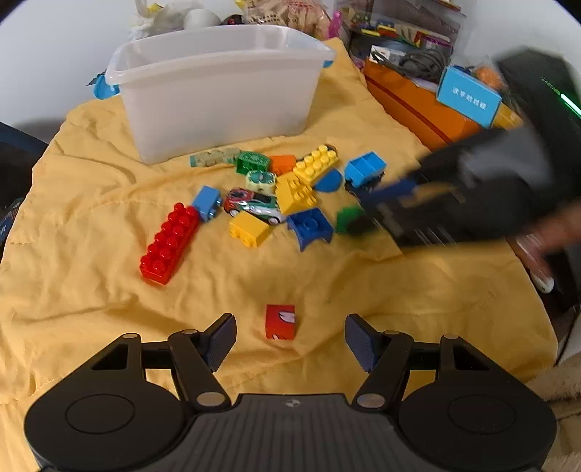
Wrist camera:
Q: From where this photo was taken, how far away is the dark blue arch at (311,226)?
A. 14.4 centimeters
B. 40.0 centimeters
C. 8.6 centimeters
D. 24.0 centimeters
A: D
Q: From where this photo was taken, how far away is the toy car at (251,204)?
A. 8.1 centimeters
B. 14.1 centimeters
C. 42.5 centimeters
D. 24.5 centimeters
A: D
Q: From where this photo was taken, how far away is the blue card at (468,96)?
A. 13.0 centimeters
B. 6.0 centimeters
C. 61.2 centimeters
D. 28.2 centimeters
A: D
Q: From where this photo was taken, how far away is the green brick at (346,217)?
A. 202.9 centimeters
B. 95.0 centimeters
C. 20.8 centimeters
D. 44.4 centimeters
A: C
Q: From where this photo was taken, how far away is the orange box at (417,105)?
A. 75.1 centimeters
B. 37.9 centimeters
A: B
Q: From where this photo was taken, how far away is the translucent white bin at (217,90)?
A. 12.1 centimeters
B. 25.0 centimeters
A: B
